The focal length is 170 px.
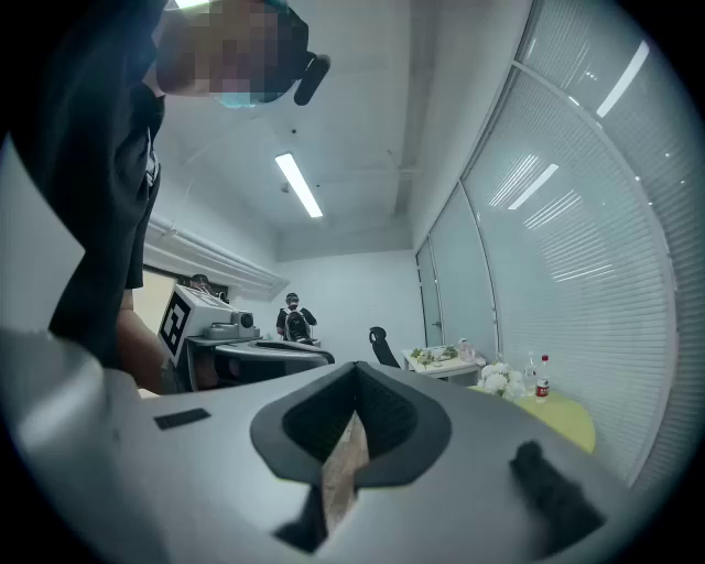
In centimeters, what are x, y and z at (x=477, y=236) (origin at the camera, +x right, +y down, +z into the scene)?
(106.0, -38.5, 121.2)

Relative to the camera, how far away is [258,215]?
3072mm

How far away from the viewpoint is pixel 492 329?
107.0cm

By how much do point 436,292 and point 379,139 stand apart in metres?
2.366

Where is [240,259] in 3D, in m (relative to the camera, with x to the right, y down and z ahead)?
(-1.623, -0.311, 2.105)

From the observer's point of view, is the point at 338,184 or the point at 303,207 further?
the point at 303,207

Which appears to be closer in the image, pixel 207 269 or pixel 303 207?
pixel 207 269

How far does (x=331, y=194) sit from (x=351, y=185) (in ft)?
1.441

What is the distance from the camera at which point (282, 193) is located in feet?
8.906

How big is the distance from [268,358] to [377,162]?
2.940 metres

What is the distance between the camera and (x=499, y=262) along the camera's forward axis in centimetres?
98.7

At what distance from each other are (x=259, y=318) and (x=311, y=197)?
2.615 meters

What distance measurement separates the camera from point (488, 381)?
34.1 cm

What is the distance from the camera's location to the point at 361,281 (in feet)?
11.322

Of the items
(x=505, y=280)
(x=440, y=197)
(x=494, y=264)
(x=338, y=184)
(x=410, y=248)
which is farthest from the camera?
(x=410, y=248)

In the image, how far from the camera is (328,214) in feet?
11.416

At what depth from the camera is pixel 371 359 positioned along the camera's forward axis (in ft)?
10.264

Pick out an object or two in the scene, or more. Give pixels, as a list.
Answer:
- flowers (505,381)
